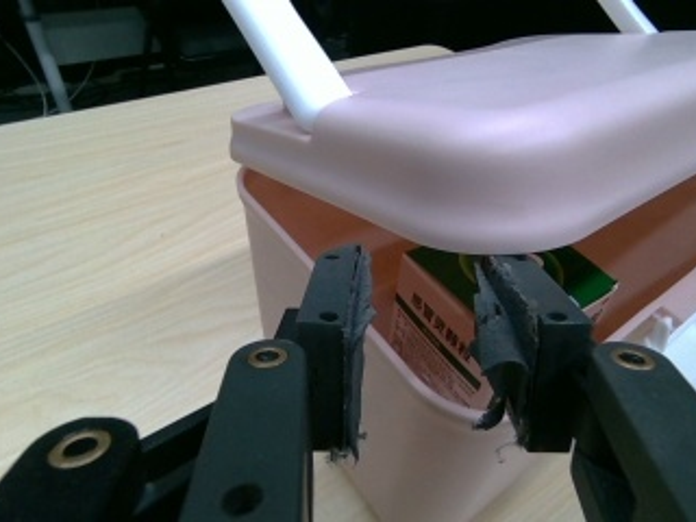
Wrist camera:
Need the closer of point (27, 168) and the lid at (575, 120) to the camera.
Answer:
The lid at (575, 120).
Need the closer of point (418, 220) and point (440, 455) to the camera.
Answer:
Point (418, 220).
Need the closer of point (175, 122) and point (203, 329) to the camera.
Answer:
Point (203, 329).
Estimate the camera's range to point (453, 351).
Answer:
23.7 cm.
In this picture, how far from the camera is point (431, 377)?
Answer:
26.4 cm.
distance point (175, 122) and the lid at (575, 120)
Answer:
47.9 cm.
